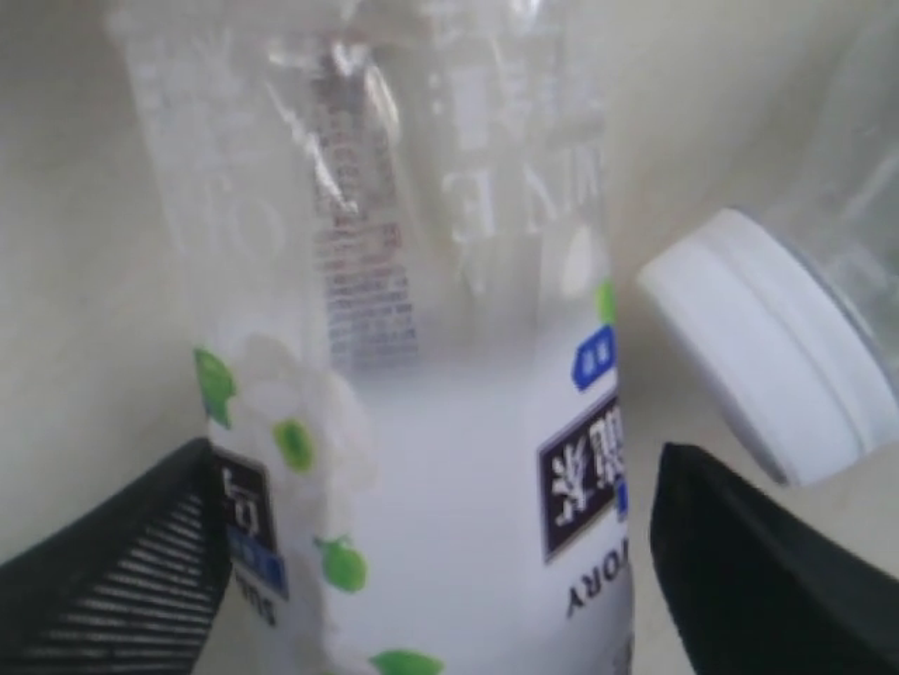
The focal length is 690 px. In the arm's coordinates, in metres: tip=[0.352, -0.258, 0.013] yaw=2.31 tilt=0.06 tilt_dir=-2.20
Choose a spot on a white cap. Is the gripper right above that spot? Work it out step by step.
White cap: at (766, 366)
Where the gripper would land: (456, 490)
Offset right in the picture ≈ 0.039 m
Offset up in the picture ≈ 0.032 m
Picture right, in the arm's axes = (cos(yaw), sin(yaw)) = (cos(2.31), sin(2.31)) = (-0.674, 0.739)
Picture up, in the arm's axes = (-sin(yaw), cos(yaw)) = (-0.739, -0.674)
Move = offset right * picture right + offset up * picture up = 0.039 * (-0.674, 0.739) + 0.032 * (-0.739, -0.674) = (-0.050, 0.007) m
Target = tip + move = (0.352, -0.258) + (-0.050, 0.007) = (0.302, -0.251) m
Distance to move = sqrt((-0.050)^2 + 0.007^2) = 0.050 m
Lined up (within 0.02 m)? 0.050 >= 0.02, so no
